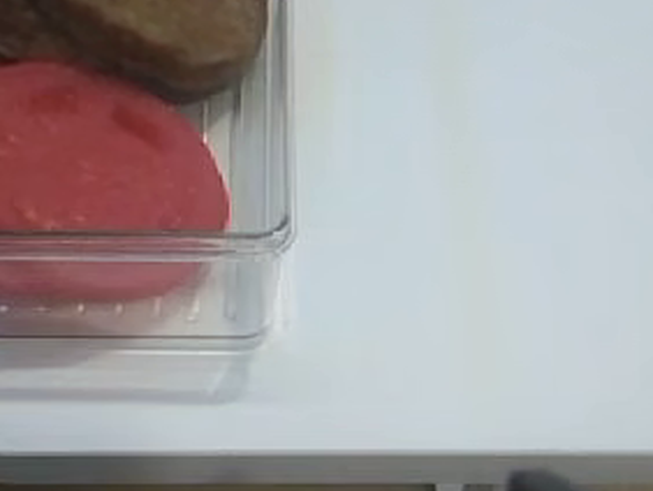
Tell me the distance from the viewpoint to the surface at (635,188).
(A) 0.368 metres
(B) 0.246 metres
(A)
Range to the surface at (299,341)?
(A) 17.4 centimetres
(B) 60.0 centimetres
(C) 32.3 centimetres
(C)
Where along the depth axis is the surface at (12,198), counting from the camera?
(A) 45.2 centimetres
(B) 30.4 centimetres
(B)
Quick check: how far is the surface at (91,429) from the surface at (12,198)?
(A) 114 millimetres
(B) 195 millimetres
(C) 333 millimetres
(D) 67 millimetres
(D)
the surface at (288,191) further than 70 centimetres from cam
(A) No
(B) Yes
(A)
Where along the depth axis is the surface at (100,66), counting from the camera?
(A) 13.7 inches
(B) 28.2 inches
(A)
